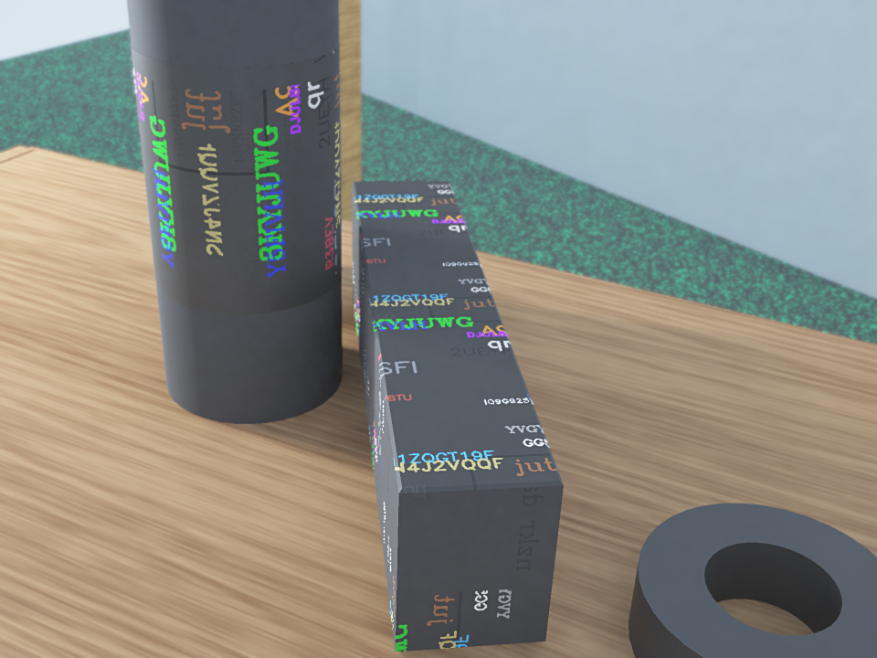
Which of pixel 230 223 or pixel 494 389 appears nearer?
pixel 494 389

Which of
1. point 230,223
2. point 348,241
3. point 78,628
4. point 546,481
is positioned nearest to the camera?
point 546,481

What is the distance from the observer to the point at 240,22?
276 millimetres

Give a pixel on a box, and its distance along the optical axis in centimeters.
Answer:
(449,429), 25.1 centimeters

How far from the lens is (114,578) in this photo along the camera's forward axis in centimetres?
27.3

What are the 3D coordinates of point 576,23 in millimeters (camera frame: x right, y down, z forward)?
(523, -1155, 3959)

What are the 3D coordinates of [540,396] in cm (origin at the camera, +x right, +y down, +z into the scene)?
(3.5, 2.3, 35.8)

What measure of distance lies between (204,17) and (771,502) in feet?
0.693

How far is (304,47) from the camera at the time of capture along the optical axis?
28.9 cm

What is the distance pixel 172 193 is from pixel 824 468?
0.215 m

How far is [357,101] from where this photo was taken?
3332mm

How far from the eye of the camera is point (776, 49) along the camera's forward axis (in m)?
3.351

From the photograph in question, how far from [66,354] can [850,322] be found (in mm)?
3137

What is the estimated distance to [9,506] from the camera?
11.67 inches

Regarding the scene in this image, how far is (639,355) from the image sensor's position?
38.5 cm

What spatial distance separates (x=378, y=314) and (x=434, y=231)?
0.063 meters

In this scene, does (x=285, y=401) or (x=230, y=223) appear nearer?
(x=230, y=223)

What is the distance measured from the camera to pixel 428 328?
11.60 inches
